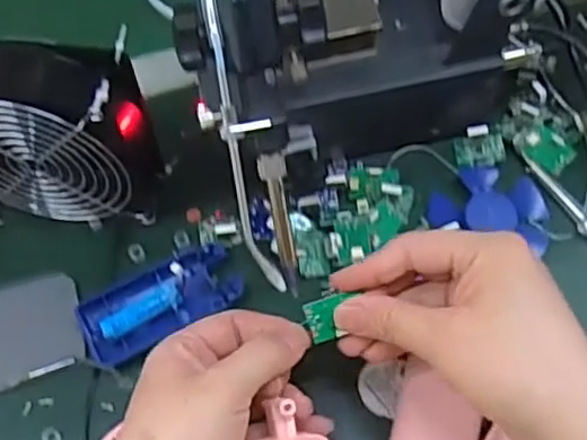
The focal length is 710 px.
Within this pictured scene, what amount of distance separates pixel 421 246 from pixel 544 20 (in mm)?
233

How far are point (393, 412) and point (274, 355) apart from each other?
10.0cm

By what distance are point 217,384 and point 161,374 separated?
0.112ft

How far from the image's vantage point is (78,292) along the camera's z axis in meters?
0.435

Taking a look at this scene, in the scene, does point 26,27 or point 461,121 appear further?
point 26,27

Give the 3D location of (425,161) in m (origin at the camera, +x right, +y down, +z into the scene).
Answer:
(0.086, -0.038, 0.466)

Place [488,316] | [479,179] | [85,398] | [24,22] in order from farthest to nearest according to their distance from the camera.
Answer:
[24,22] > [479,179] > [85,398] > [488,316]

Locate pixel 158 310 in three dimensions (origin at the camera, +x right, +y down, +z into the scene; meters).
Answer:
(-0.080, 0.054, 0.419)

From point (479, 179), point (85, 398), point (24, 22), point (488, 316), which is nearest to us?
point (488, 316)

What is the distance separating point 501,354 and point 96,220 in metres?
0.271

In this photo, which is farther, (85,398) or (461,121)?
(461,121)

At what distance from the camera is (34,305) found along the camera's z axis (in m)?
0.430

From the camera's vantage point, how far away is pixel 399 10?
1.437ft

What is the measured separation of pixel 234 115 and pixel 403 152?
0.195 meters

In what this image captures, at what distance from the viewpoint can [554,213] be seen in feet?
1.478

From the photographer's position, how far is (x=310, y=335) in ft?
1.167

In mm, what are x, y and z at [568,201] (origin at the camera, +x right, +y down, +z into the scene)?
(171, -12, 446)

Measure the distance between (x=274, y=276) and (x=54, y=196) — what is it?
0.178 m

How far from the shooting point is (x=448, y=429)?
38.2 cm

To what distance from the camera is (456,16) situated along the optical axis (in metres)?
0.396

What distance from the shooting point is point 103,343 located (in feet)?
1.345

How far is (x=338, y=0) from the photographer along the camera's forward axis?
1.342 feet
